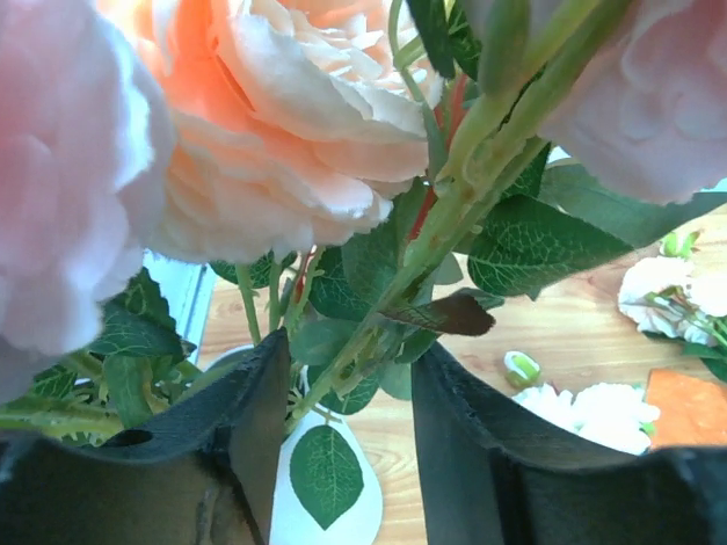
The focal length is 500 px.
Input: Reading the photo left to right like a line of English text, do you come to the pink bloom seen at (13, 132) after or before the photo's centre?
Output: before
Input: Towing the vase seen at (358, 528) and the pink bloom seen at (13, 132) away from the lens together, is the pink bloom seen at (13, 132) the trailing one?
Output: yes
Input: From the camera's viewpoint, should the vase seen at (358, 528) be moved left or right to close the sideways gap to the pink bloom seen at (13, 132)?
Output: left
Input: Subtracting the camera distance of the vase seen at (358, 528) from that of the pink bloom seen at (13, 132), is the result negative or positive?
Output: negative
